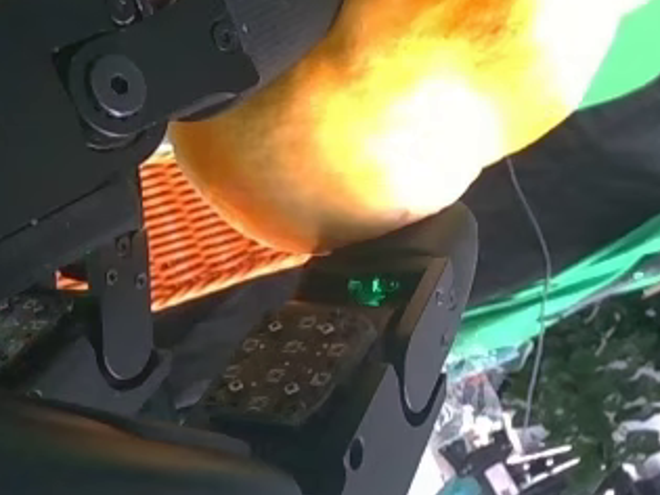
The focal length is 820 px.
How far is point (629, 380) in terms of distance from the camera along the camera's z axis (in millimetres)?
3881

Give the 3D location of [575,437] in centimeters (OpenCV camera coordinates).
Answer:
(114.1, 88.5, 377.2)

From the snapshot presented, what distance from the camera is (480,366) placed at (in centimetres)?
97.4

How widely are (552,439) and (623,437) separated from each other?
350 mm

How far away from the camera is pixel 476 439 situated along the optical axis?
1.06 meters

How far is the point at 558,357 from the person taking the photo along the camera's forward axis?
3.90m

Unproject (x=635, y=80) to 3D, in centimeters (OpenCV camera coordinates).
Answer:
(24.3, -13.2, 65.2)

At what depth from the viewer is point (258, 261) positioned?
17.43 inches

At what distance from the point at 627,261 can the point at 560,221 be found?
104 mm

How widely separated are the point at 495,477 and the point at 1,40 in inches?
43.11

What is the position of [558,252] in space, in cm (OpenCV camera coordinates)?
(26.4, 0.7, 94.7)

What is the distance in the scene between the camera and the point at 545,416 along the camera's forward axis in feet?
12.48

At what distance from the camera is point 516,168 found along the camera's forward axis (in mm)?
971

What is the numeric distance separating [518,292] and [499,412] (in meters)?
0.15

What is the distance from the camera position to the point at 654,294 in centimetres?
397.7

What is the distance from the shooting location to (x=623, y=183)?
3.238ft
